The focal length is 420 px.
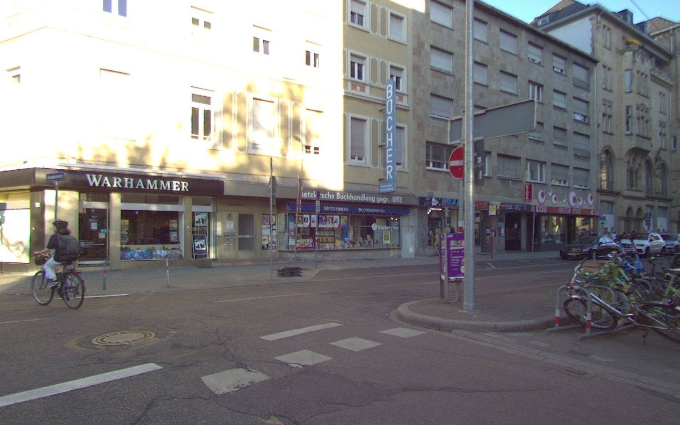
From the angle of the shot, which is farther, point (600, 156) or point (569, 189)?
point (600, 156)

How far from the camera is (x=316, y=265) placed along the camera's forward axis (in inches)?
764

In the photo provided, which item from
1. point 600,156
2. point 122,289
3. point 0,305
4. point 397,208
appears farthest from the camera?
point 600,156

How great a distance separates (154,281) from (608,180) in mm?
42771

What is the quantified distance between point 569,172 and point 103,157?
34.4 m

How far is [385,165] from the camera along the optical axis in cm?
2325

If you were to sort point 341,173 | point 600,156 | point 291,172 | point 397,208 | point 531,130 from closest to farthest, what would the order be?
point 531,130 < point 291,172 < point 341,173 < point 397,208 < point 600,156

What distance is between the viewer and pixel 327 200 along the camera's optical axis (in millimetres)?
20957

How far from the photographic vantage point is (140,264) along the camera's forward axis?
16.2m

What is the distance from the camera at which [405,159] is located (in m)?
24.9

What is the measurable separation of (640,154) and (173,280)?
4546cm

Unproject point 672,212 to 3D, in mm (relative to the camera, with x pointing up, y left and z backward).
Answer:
(25, -37071, -48484)

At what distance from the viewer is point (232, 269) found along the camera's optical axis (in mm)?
17173

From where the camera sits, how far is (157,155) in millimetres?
16828

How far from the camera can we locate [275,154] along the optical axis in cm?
1992

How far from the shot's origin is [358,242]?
2359 cm

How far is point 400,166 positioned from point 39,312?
2006 centimetres

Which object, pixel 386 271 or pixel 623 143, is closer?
pixel 386 271

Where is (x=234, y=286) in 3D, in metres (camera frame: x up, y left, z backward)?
(-2.14, 3.14, -12.42)

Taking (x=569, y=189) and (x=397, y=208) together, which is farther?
(x=569, y=189)

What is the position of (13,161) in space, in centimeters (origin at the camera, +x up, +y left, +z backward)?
(183, 1211, -1535)

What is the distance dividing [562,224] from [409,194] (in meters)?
17.5

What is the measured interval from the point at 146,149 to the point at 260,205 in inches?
227
